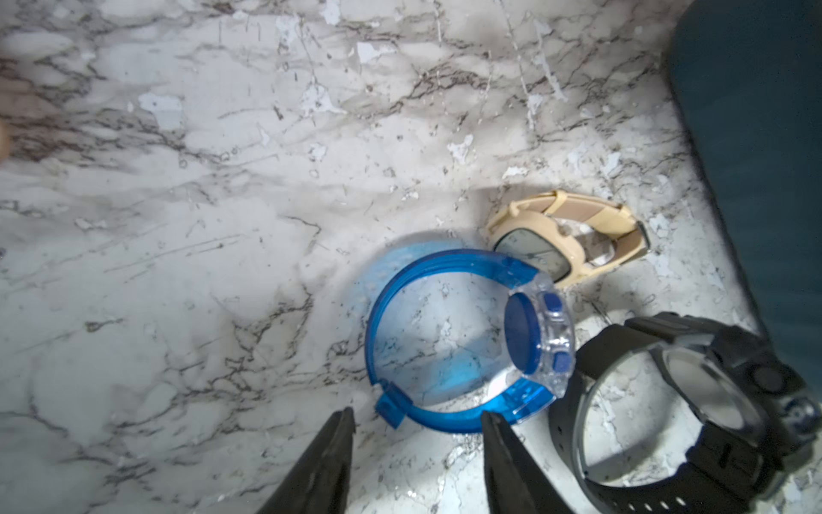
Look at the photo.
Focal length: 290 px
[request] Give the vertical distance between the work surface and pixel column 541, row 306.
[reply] Around 1.2 inches.
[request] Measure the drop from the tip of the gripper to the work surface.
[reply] Around 1.0 inches.
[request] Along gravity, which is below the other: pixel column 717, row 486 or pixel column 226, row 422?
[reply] Pixel column 226, row 422.
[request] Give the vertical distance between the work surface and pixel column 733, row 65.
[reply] Around 1.1 inches.
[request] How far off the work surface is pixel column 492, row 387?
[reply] Around 0.0 inches.
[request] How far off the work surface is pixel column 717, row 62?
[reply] Around 0.9 inches.
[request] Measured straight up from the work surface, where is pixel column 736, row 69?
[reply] Around 1.2 inches.
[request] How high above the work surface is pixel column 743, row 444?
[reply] Around 1.1 inches.
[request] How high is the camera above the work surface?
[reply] Around 4.9 inches.
